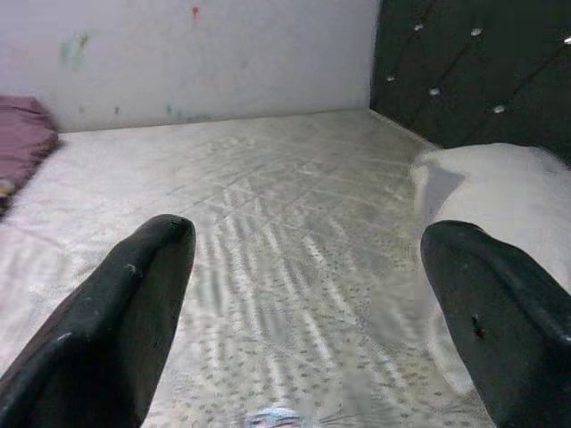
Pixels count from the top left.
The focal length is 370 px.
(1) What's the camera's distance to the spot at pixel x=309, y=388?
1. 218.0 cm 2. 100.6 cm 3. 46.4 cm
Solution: 3
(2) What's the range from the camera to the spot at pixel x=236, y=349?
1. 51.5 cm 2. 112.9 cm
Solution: 1
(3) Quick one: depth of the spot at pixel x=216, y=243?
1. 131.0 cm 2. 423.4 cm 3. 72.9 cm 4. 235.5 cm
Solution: 3
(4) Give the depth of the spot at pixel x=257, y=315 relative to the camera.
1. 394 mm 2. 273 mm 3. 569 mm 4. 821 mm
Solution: 3
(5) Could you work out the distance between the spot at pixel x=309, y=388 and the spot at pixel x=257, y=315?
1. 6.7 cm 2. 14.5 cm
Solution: 2
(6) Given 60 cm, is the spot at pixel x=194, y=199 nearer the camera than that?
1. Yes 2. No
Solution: 2
